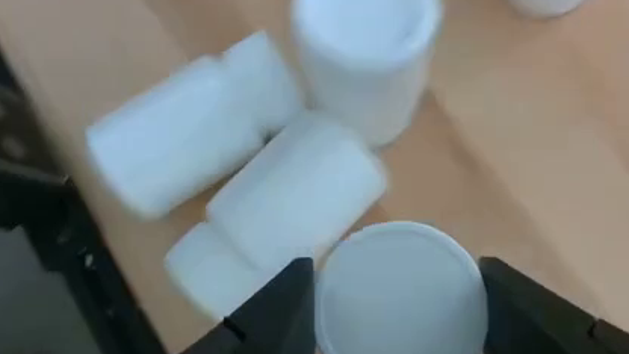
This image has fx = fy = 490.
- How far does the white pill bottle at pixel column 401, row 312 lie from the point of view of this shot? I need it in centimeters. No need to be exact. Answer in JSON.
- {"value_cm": 9}
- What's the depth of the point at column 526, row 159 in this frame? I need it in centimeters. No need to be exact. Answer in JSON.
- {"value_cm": 18}
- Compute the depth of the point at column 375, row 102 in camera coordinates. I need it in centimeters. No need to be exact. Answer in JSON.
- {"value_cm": 15}
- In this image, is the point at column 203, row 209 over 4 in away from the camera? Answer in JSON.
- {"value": true}
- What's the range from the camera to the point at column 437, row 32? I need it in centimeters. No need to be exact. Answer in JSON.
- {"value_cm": 20}
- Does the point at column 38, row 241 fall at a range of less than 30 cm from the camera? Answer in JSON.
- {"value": true}
